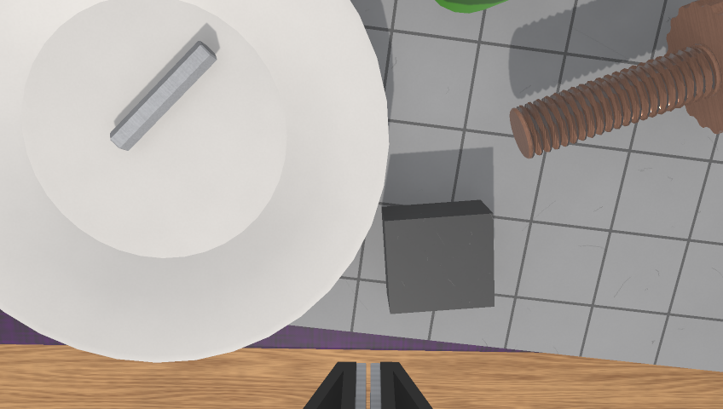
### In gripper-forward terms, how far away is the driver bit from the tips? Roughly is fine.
10 centimetres

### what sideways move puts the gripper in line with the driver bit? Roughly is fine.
8 centimetres to the left

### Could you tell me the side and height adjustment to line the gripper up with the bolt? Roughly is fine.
9 centimetres to the right / 5 centimetres up

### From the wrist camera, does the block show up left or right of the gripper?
right

